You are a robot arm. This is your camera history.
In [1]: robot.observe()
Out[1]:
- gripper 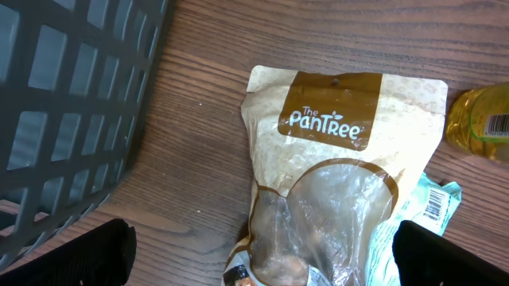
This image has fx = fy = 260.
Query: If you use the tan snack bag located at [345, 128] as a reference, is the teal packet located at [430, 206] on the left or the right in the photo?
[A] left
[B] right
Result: [B] right
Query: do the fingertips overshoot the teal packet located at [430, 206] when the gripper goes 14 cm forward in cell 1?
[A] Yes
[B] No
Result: [A] Yes
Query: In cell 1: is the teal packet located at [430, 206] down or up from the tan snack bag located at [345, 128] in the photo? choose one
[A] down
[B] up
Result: [A] down
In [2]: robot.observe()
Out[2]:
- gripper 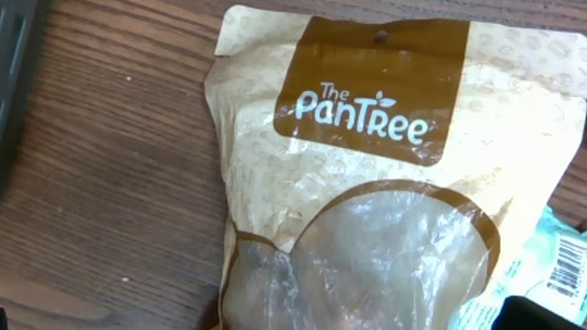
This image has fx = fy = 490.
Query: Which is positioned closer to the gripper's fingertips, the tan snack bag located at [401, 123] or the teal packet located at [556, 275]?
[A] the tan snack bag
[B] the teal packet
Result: [A] the tan snack bag
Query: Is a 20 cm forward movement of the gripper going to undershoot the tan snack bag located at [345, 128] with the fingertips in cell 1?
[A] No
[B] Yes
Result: [A] No
